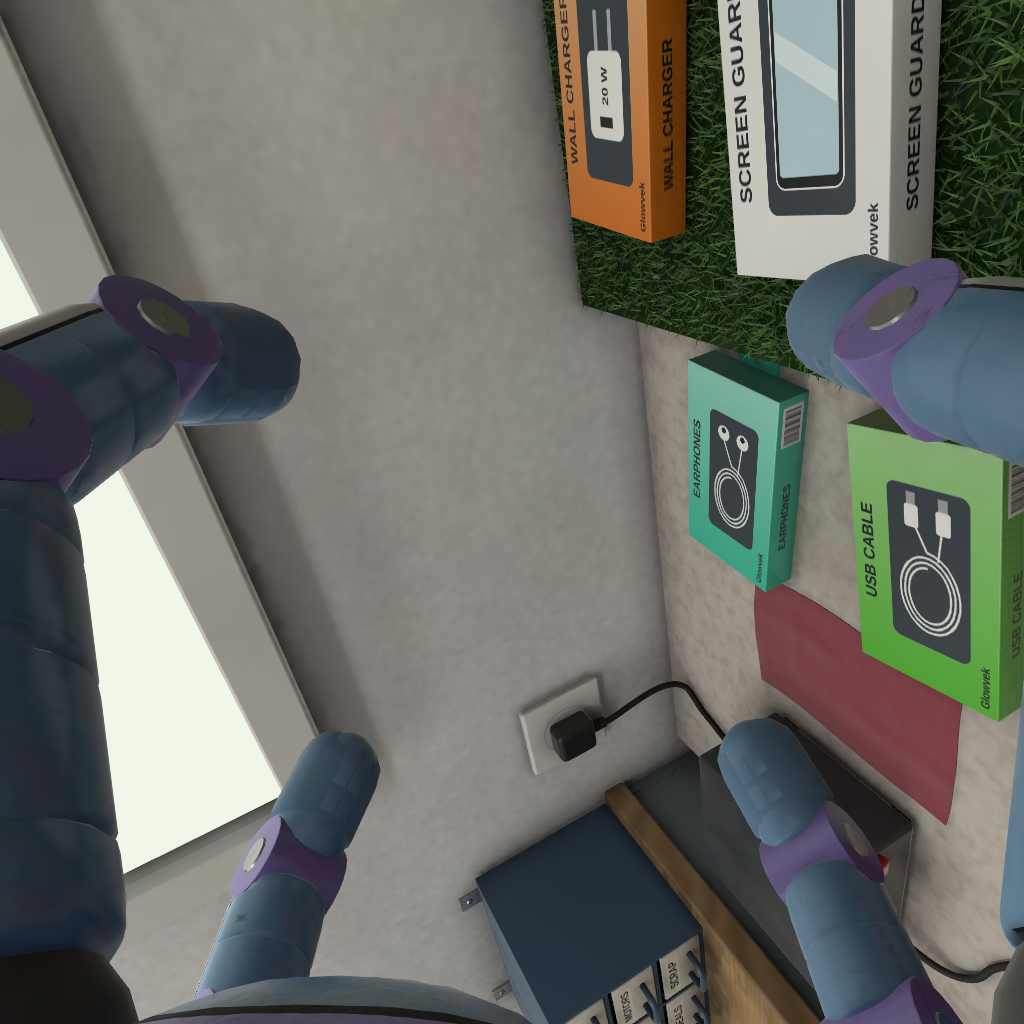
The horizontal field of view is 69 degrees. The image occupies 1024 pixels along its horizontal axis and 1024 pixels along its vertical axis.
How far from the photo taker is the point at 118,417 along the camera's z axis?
0.096 meters

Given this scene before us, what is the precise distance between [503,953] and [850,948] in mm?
745

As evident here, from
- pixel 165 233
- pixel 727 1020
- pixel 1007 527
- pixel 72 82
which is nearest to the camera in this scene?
pixel 1007 527

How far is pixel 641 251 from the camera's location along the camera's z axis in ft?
1.529

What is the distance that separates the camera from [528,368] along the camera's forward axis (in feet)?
1.831

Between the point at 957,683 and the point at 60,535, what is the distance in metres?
0.437

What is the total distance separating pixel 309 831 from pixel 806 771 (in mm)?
121

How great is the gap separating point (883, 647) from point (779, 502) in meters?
0.107

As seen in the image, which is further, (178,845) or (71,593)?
(178,845)

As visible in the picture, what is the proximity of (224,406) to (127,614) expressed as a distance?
16.65 inches

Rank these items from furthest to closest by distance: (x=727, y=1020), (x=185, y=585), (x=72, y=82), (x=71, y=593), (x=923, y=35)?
(x=727, y=1020) > (x=185, y=585) > (x=72, y=82) > (x=923, y=35) > (x=71, y=593)

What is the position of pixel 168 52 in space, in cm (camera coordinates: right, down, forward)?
(-18.1, -24.2, 38.9)

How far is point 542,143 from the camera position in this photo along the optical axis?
0.496m

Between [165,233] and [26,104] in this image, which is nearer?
[26,104]

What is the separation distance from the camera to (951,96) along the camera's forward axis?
265 millimetres

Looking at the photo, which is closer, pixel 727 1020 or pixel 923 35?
pixel 923 35

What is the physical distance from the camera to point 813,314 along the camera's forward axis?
12.8 centimetres

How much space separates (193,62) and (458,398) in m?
0.252

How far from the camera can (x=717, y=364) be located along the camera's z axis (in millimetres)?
490

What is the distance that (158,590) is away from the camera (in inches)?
19.36

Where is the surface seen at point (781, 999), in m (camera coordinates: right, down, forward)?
(0.218, 0.395, 0.599)

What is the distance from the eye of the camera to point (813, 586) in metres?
0.511

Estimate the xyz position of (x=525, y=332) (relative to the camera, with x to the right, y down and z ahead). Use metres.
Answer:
(0.010, -0.132, 0.545)
